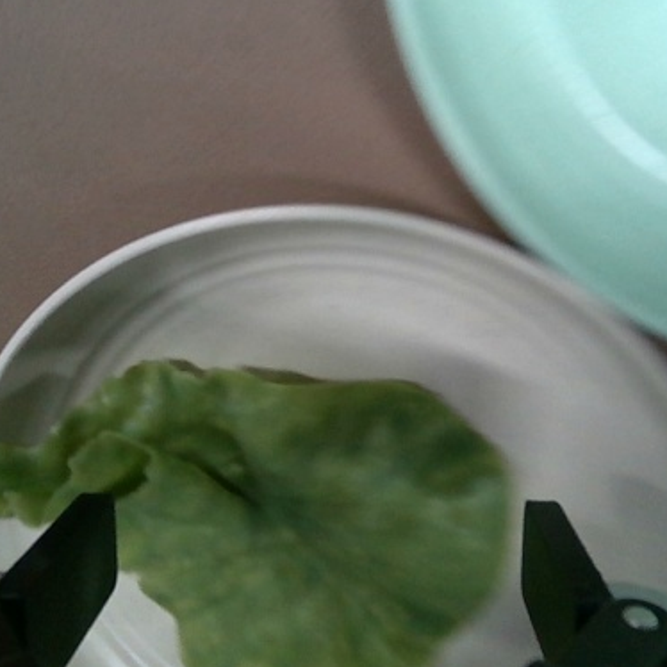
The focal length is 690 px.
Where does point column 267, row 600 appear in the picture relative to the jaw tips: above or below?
below
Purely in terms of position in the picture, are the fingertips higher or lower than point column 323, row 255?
lower
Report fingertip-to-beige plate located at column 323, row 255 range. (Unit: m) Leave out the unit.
0.066
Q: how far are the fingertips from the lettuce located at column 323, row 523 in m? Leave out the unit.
0.014
